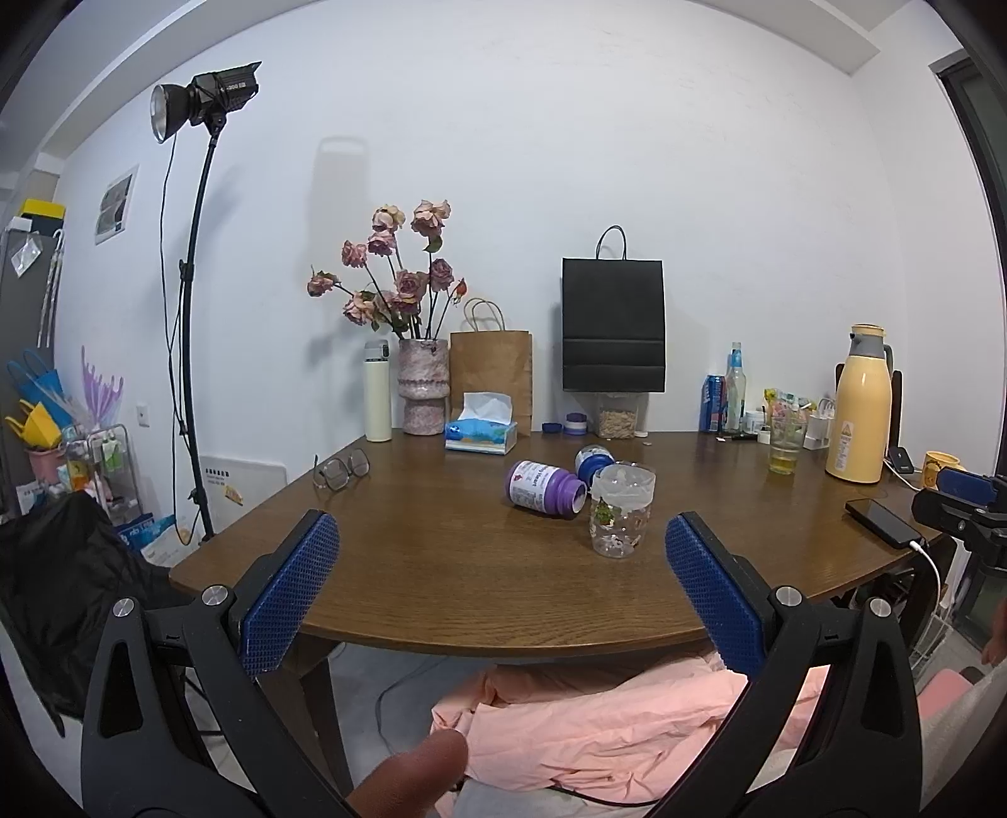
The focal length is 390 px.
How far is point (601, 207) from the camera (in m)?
0.956
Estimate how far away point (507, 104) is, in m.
0.914
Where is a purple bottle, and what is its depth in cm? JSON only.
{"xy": [545, 489], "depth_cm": 48.2}
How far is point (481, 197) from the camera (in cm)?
96.4
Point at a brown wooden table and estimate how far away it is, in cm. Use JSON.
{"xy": [441, 567], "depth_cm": 37.0}
